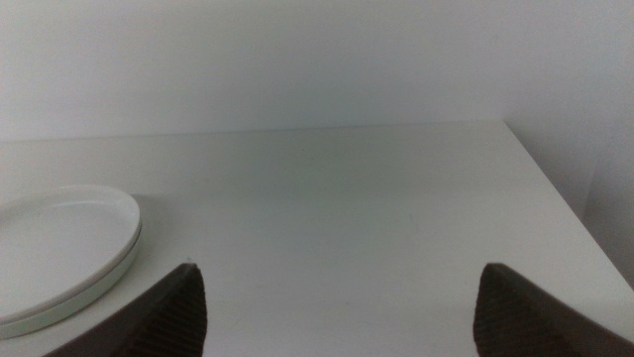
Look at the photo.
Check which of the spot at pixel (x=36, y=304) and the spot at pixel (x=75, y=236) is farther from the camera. the spot at pixel (x=75, y=236)
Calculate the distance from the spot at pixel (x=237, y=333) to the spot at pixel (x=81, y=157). 401 mm
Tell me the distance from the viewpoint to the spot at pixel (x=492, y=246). 409 mm
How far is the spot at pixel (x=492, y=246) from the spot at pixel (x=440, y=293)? 82 mm
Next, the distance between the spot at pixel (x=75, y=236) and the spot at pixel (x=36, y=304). 109 mm
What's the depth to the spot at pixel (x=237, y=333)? 331 mm
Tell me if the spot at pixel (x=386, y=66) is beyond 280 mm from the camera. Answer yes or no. yes
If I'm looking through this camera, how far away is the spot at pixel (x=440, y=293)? 362 mm
